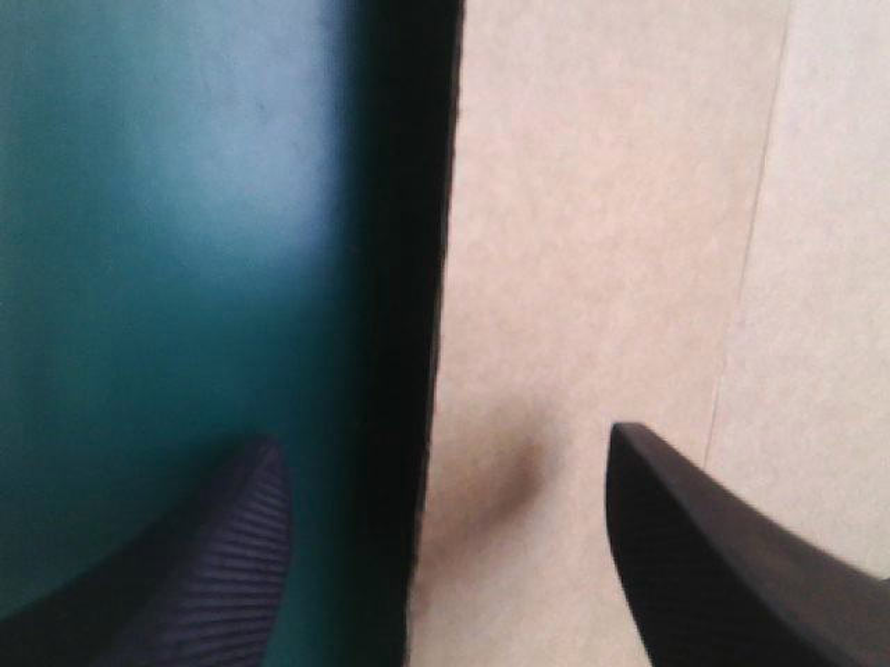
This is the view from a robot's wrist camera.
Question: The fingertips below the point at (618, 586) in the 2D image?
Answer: No.

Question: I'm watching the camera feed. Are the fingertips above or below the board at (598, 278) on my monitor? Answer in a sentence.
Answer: In the shot, the fingertips are below the board at (598, 278).

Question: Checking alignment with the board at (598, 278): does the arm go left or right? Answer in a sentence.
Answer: It's right for the board at (598, 278).

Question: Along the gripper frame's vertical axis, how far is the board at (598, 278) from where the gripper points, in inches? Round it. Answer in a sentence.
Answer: Go 1 inch up.

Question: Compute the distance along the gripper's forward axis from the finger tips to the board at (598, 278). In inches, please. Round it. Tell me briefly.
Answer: The board at (598, 278): 1 inch.

